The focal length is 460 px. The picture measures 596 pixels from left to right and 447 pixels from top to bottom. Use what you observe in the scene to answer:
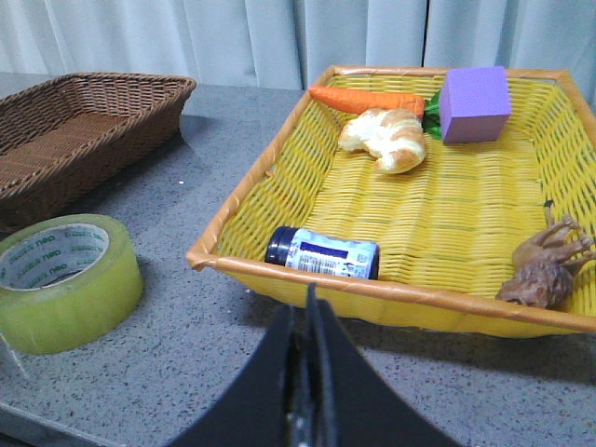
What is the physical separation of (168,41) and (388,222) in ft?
1.98

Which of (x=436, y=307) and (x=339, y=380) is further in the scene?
(x=436, y=307)

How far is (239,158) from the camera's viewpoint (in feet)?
1.89

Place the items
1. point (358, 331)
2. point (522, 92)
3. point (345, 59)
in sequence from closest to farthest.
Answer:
1. point (358, 331)
2. point (522, 92)
3. point (345, 59)

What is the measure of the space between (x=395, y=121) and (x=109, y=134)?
12.00 inches

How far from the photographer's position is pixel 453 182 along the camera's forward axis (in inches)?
18.66

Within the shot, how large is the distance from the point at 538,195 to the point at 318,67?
1.410ft

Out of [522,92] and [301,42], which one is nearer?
[522,92]

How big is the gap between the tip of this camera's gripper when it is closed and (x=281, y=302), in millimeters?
244

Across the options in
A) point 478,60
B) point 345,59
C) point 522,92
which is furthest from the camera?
point 345,59

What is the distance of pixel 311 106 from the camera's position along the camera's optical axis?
1.719 ft

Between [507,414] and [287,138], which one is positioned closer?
[507,414]

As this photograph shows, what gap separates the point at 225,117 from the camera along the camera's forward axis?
2.277 ft

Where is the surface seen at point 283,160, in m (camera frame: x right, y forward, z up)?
(-0.011, 0.455, 0.052)

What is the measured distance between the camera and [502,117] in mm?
481

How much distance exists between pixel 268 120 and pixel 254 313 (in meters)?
0.39

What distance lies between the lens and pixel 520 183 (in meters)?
0.46

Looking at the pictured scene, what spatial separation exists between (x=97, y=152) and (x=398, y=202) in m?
0.31

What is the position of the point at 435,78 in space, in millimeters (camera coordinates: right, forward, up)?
(168, 554, 161)

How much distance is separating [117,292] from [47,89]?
0.46 m

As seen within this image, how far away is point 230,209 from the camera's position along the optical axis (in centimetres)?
36.0

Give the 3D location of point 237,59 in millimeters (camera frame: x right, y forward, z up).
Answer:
(-100, 795, 265)

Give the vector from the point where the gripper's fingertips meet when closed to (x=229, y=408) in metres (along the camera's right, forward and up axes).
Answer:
(-0.013, -0.046, 0.002)

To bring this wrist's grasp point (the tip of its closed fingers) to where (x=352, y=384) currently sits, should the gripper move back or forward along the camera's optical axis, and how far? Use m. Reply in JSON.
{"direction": "back", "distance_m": 0.040}

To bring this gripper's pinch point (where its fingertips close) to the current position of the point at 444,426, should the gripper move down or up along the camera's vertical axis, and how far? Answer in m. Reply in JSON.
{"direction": "down", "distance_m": 0.092}

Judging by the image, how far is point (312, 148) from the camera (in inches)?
19.77

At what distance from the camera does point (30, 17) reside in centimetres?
89.5
